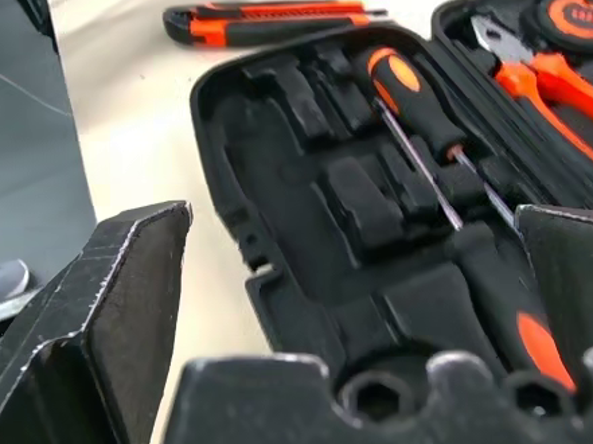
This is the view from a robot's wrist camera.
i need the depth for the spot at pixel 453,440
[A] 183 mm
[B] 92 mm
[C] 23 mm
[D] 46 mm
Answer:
D
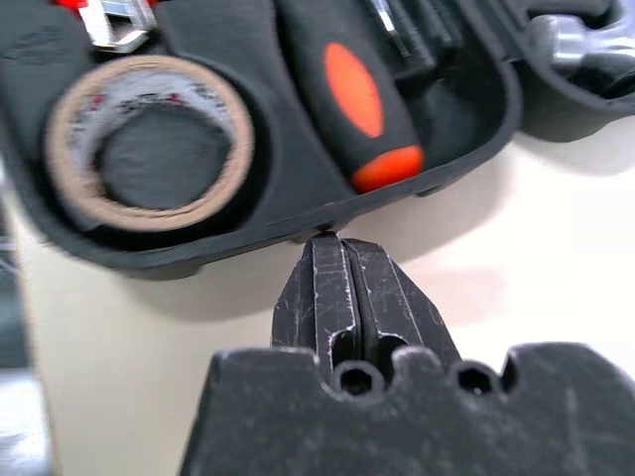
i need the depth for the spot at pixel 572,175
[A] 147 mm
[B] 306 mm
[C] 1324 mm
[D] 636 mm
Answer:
A
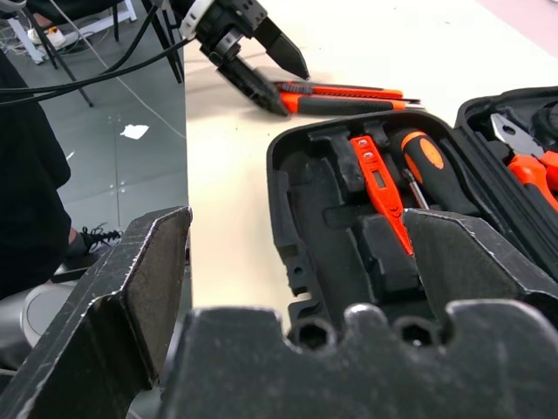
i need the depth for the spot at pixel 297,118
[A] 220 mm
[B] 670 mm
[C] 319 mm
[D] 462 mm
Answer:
C
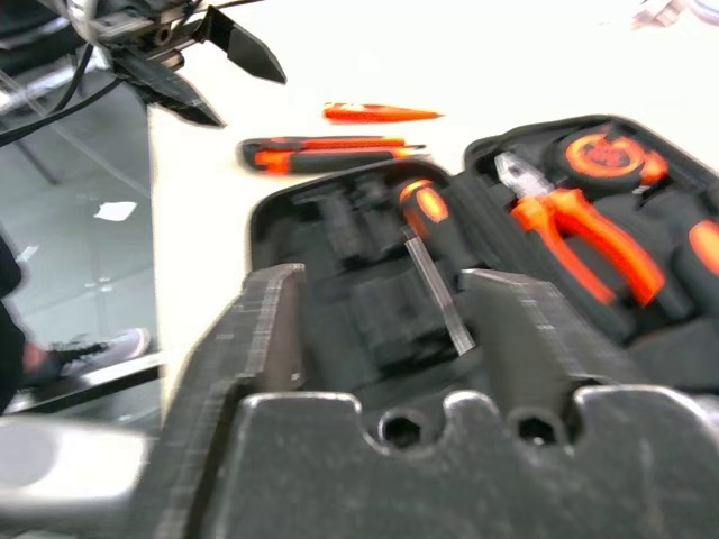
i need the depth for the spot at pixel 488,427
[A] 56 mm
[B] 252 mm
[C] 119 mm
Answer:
A
